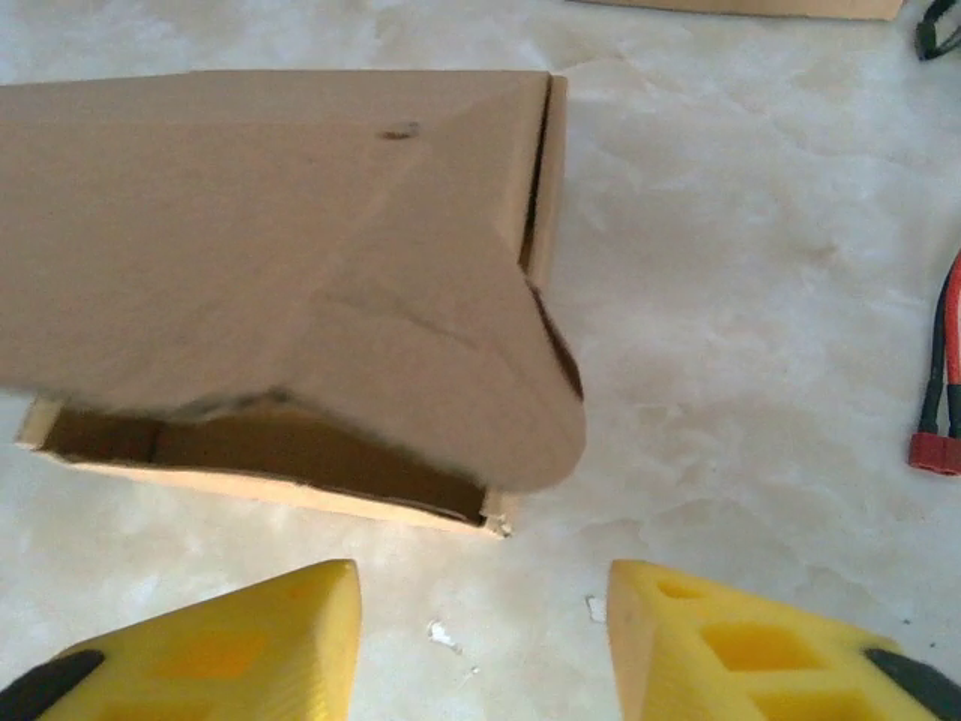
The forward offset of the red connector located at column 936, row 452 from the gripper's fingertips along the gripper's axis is 8.5 cm.
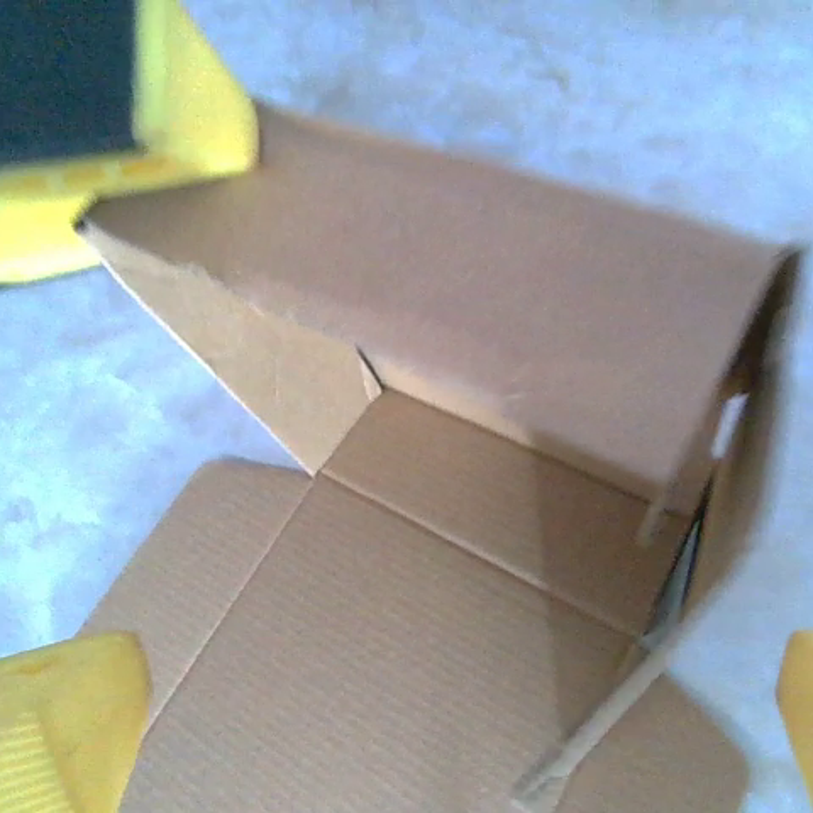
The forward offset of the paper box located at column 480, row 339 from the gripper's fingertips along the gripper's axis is 4.6 cm.
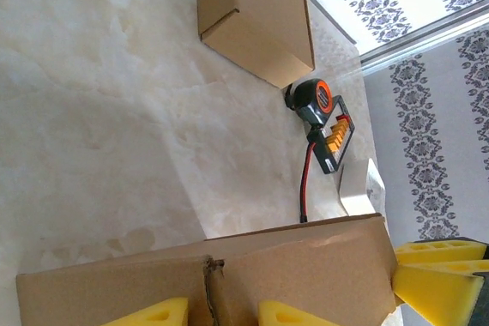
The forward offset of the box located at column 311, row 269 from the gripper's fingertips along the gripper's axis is 3.3 cm.
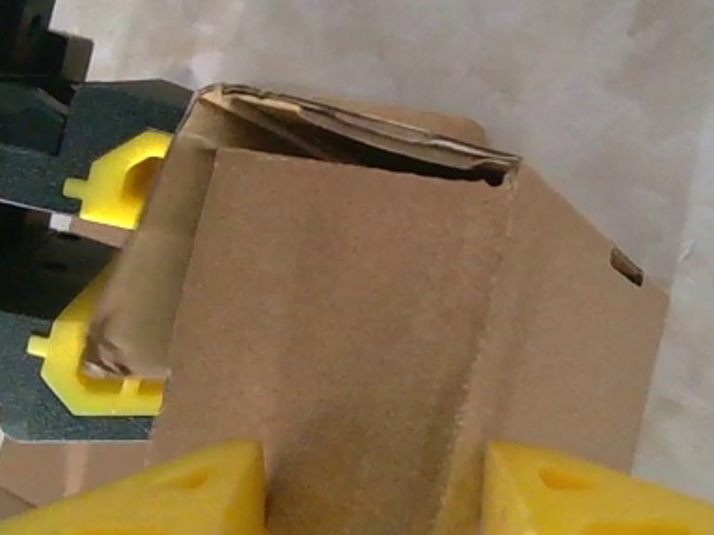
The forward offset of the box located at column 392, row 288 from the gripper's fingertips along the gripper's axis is 0.9 cm.
